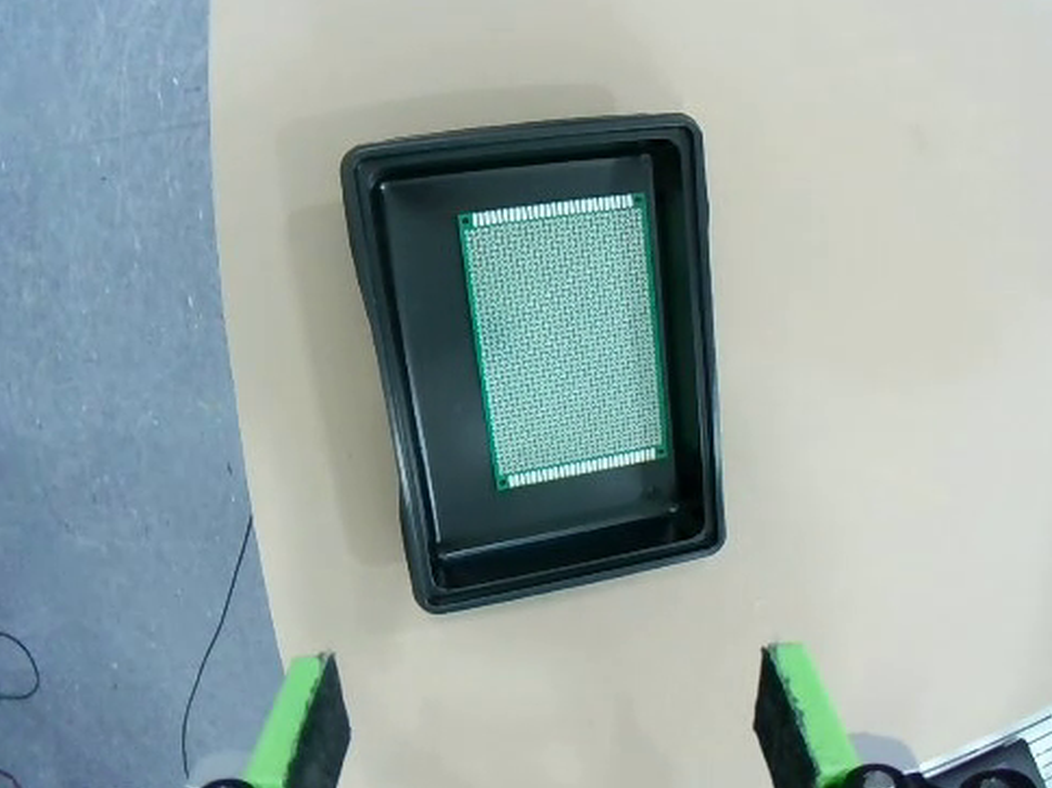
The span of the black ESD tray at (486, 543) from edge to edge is 5 inches.
